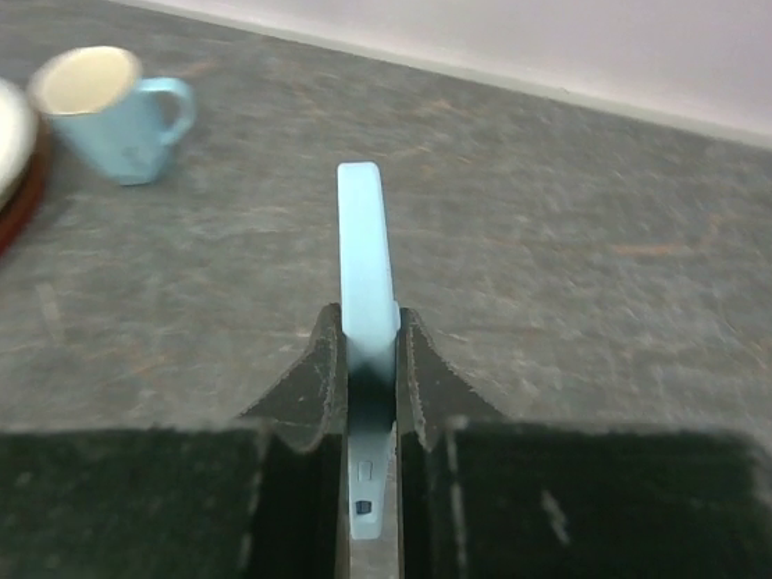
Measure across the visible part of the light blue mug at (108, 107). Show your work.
Physical span ≈ 10.3 cm
Endpoints: (80, 156), (137, 59)
Span in the image = √((137 - 80)² + (156 - 59)²) = 113 px
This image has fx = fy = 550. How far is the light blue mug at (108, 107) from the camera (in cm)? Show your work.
Depth = focal length · physical span / span in the image = 550 · 10.3 / 113 = 50.1 cm
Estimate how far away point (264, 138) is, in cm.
56.0
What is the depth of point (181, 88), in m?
0.470
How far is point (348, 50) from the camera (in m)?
0.628
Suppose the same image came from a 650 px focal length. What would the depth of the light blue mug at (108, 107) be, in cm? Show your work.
Depth = focal length · physical span / span in the image = 650 · 10.3 / 113 = 59.2 cm
